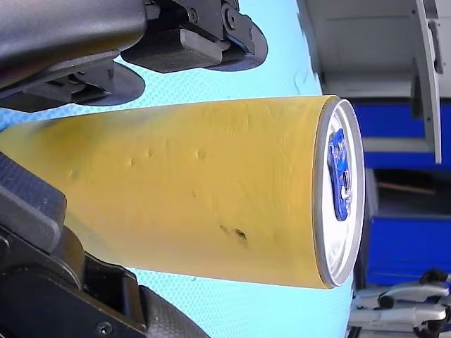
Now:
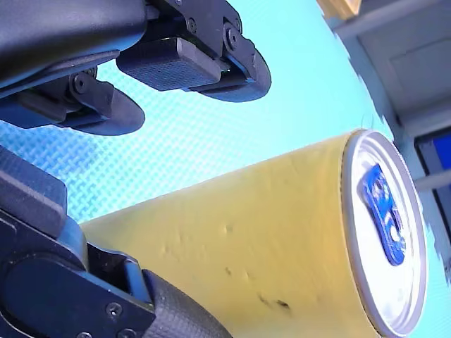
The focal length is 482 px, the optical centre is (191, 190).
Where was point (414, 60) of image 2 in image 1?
[353, 27]
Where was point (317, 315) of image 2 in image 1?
[270, 249]
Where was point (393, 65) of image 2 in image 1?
[331, 26]
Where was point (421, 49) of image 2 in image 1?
[365, 19]
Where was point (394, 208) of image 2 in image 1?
[346, 170]
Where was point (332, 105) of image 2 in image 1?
[274, 53]
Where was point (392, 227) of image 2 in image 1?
[343, 186]
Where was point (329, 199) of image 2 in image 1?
[303, 151]
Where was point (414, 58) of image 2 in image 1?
[354, 25]
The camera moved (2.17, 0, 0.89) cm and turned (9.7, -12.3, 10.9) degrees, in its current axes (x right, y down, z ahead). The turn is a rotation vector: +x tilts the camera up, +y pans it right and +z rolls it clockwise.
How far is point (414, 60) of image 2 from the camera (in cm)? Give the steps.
Same point in image 1: (353, 27)
Lens distortion: too large to triangulate
Depth by eye ≈ 208.4 cm
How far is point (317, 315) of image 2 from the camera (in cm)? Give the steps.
Same point in image 1: (270, 249)
Lens distortion: too large to triangulate
Depth by eye ≈ 10.4 cm
